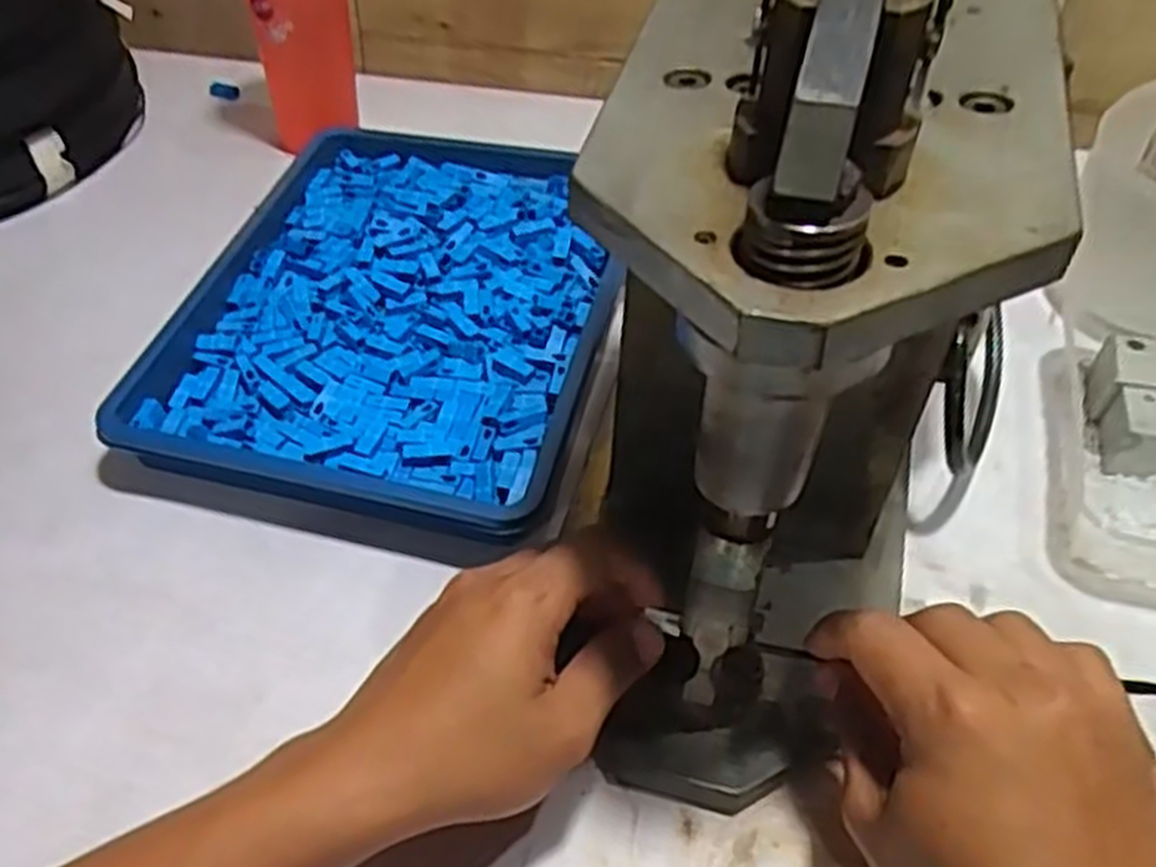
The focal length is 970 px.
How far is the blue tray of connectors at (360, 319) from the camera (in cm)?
56.9
